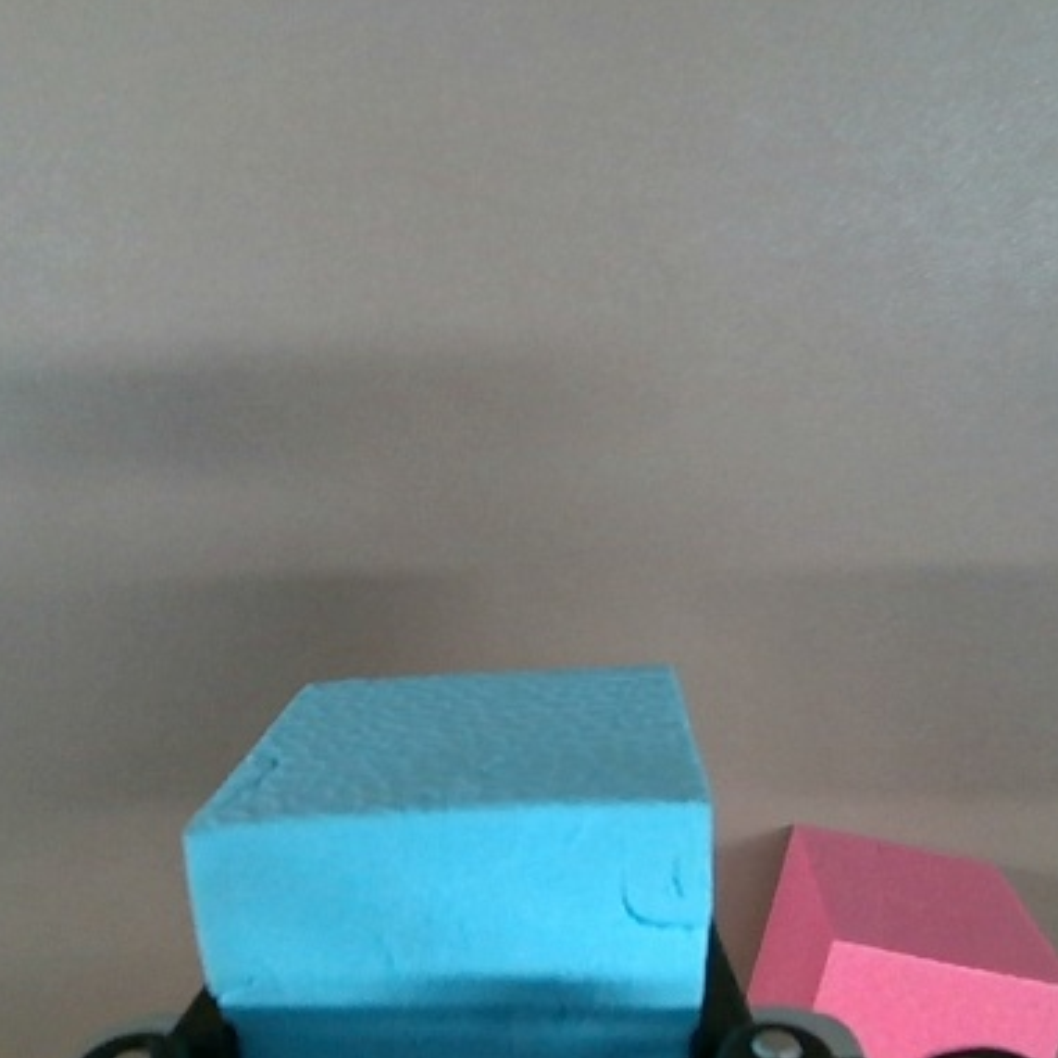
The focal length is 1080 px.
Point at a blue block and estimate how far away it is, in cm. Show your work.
Position in the image: (448, 873)
Endpoints: (201, 941), (706, 941)
Size in pixels = 706 − 201 = 505 px
Physical size ≈ 5.5 cm
Distance = focal length × physical size ÷ size in pixels = 1080 × 5.5 ÷ 505 = 11.8 cm
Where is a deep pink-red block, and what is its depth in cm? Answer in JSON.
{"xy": [917, 948], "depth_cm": 25.9}
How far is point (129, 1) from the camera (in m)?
0.267
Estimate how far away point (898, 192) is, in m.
0.266
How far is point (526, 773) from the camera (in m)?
0.123
